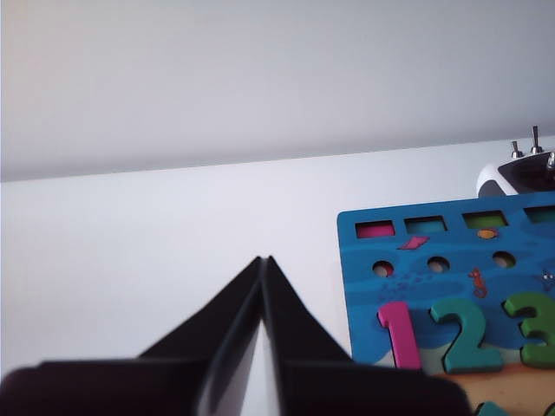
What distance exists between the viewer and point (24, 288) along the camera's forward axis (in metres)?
0.374

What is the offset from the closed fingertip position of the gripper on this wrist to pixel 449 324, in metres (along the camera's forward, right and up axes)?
(0.077, 0.096, -0.042)

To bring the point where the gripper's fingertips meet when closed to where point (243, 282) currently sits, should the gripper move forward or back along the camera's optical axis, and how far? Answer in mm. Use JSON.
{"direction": "back", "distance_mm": 23}

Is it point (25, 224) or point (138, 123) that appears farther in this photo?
point (138, 123)

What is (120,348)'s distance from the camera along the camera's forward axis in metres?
0.289

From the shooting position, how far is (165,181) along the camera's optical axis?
518mm

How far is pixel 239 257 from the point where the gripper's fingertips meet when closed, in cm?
22.5

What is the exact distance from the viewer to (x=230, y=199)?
0.457 meters

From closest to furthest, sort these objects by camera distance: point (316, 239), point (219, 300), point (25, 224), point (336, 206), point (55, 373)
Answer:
1. point (55, 373)
2. point (219, 300)
3. point (316, 239)
4. point (336, 206)
5. point (25, 224)

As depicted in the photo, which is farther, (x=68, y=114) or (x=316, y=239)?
(x=68, y=114)

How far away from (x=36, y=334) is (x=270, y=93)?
0.367 metres

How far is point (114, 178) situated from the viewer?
1.788ft

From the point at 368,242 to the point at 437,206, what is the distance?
0.184ft

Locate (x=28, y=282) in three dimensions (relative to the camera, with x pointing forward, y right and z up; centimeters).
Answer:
(37.9, -24.6, -7.1)

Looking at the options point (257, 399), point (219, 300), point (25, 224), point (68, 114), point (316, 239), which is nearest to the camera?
point (219, 300)

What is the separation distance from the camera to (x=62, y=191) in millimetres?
527

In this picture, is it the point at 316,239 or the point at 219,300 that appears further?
the point at 316,239

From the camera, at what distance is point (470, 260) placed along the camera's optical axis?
0.787 feet

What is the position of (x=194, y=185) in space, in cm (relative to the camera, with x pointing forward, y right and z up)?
(49.9, -11.3, 3.0)

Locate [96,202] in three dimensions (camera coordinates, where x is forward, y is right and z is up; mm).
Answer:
(492, -234, 9)

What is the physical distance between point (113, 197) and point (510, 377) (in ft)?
1.504

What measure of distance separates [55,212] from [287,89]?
32.7cm

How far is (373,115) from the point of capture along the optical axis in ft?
1.727

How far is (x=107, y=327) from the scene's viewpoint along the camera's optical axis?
311mm

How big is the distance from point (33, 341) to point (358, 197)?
328 mm

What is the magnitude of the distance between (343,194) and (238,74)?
0.677 feet

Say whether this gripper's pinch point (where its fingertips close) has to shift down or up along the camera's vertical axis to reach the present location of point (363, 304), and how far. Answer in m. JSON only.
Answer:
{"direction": "down", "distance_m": 0.035}
